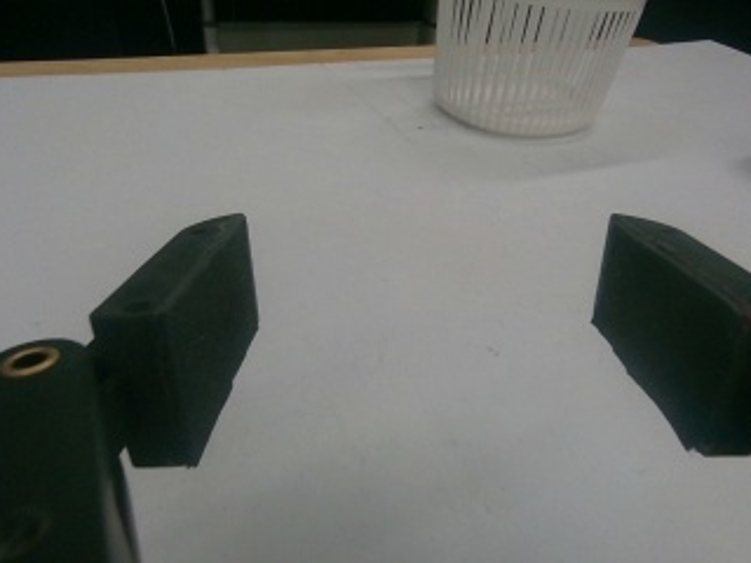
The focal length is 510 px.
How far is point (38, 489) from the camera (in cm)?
5.0
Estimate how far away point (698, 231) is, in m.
0.28
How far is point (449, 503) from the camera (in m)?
0.14
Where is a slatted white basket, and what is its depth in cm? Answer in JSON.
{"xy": [526, 52], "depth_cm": 30.7}
